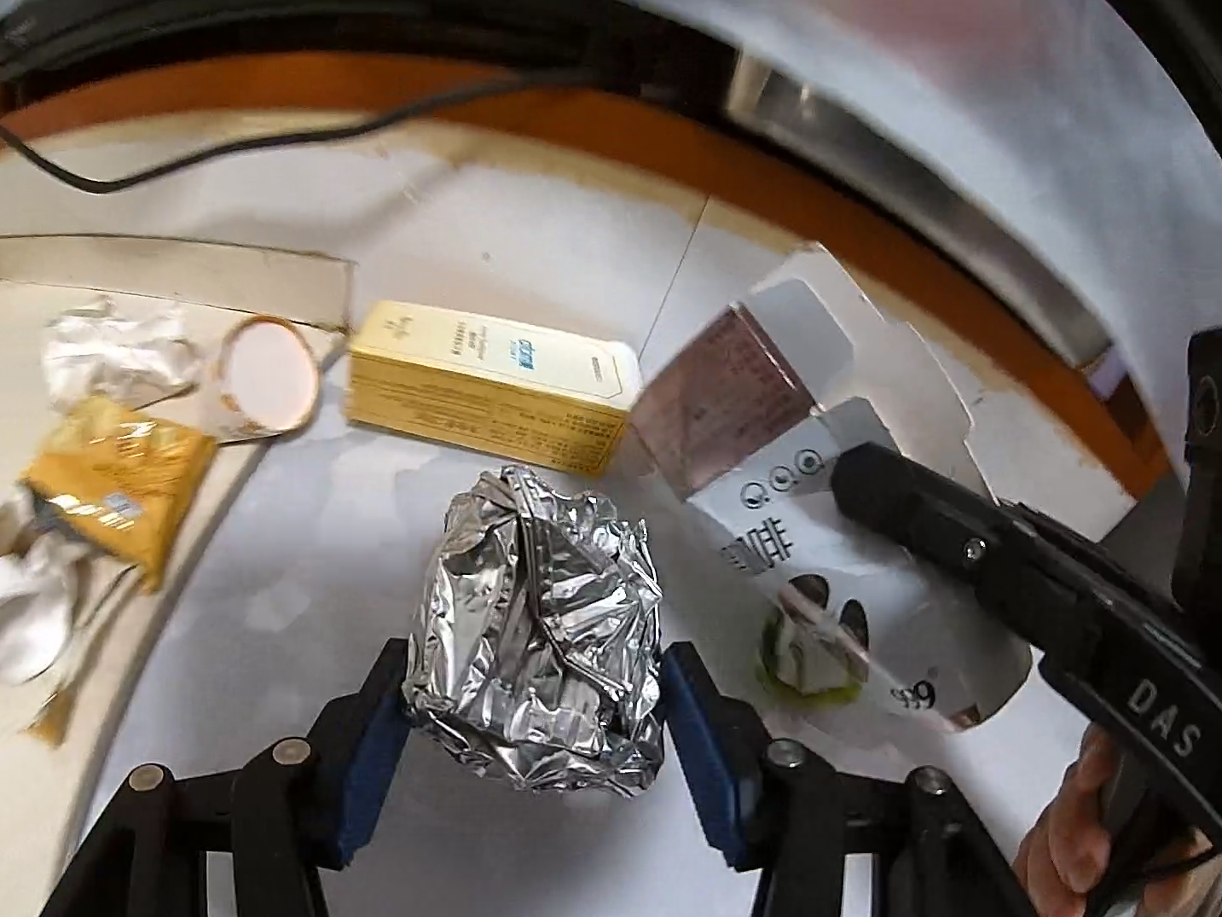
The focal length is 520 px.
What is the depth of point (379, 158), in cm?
20.7
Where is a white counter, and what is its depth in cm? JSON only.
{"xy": [284, 570], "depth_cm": 15.9}
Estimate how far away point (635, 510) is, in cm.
22.5
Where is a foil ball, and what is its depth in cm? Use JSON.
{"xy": [535, 629], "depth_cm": 11.0}
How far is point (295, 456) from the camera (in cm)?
19.1
